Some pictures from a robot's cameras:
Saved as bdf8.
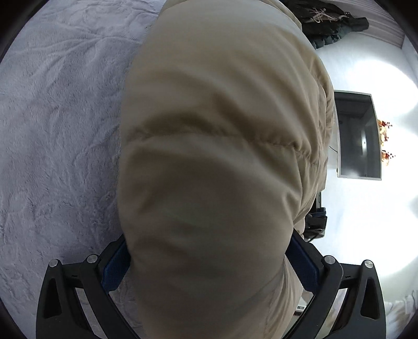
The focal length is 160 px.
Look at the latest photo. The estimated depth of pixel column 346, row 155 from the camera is 96 cm.
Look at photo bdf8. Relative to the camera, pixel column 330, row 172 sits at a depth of 109 cm.
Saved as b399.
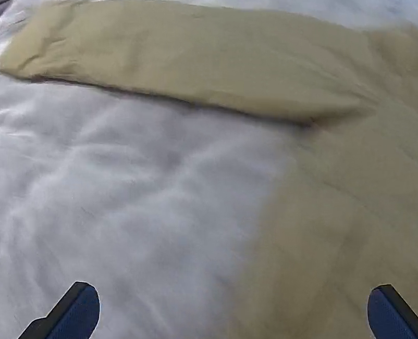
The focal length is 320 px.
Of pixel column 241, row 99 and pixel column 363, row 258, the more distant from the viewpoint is pixel column 241, row 99.
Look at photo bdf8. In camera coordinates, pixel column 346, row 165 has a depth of 97 cm.
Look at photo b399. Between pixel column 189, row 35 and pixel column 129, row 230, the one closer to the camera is pixel column 129, row 230.
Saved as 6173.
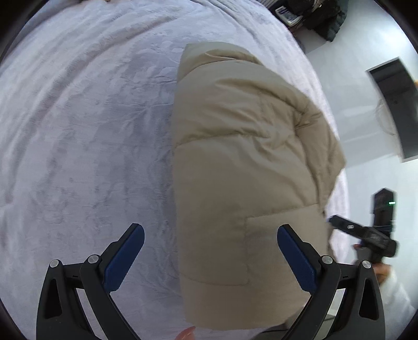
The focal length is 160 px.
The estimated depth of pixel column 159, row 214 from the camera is 20 cm.
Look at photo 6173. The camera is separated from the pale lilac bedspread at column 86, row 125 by 18 cm.
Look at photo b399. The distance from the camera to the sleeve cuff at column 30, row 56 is 35 cm.
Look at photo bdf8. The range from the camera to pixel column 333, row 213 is 107 cm.
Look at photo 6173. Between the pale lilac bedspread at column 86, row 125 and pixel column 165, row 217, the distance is 18 cm.
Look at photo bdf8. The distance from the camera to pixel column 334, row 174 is 107 cm.
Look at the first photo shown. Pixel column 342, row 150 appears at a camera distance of 97 cm.
